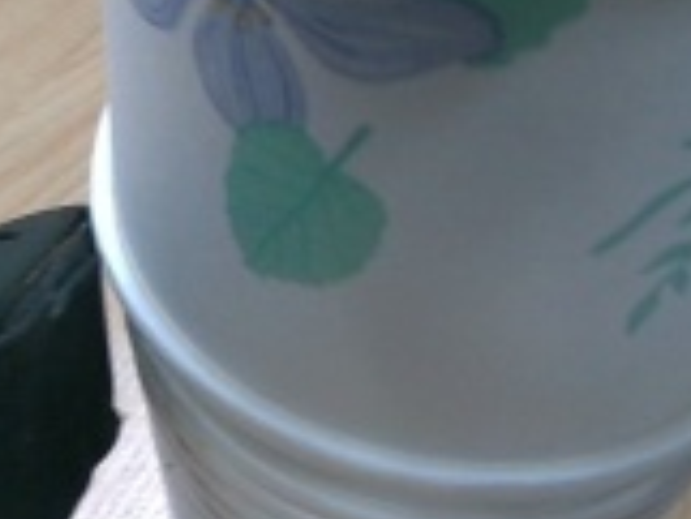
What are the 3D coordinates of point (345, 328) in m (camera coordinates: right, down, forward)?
(0.000, 0.005, 0.063)

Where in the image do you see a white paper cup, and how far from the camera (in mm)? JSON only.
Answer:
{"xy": [504, 87], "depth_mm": 47}

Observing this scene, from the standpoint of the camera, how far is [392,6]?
0.046 m

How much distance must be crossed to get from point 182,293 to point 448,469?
0.025m

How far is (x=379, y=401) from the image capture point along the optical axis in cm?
6.8

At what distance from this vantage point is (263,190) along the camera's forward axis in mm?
59

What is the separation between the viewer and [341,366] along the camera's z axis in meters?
0.066

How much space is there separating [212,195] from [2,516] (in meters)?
0.035

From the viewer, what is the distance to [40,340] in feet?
0.267

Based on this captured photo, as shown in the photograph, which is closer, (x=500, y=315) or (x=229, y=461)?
(x=500, y=315)

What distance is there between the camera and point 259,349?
0.229 ft

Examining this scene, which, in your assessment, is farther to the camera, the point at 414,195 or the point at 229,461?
the point at 229,461

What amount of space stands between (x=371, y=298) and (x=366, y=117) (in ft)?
0.045

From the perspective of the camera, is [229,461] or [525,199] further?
[229,461]

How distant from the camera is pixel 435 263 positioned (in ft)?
0.186

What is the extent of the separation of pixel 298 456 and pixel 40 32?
21.1cm

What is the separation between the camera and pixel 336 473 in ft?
0.240

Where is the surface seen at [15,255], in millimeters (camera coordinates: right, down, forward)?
(-30, 0, 87)
